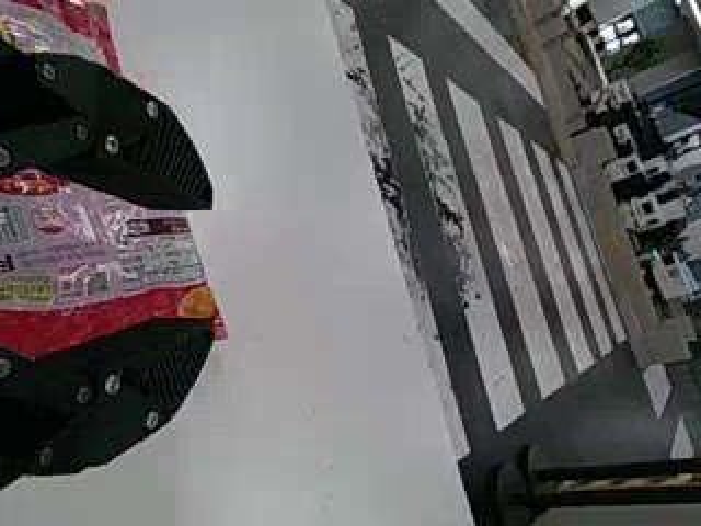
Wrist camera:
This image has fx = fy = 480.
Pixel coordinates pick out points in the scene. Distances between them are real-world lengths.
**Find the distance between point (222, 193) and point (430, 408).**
331mm

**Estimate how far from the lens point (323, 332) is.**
448mm

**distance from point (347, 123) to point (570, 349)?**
3556mm

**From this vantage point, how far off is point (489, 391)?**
2352mm

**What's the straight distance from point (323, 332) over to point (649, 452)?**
5485mm

